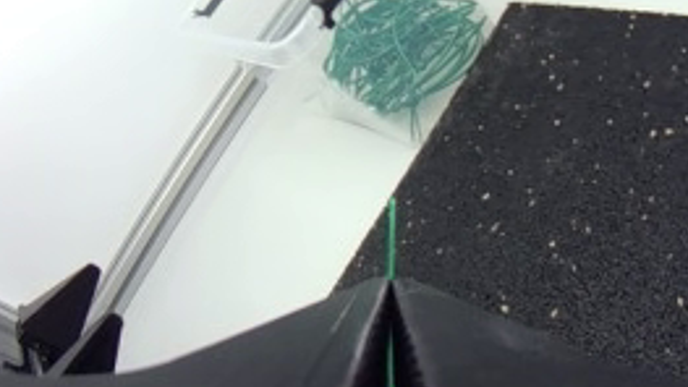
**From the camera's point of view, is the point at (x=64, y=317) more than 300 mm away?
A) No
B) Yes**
B

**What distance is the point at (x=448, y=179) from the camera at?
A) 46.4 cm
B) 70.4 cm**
A

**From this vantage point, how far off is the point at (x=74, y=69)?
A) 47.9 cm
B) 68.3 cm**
B

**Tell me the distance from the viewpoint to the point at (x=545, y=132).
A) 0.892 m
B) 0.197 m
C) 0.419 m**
C

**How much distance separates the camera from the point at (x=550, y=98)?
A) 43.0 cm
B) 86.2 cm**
A

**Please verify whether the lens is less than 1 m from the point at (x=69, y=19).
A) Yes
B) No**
A

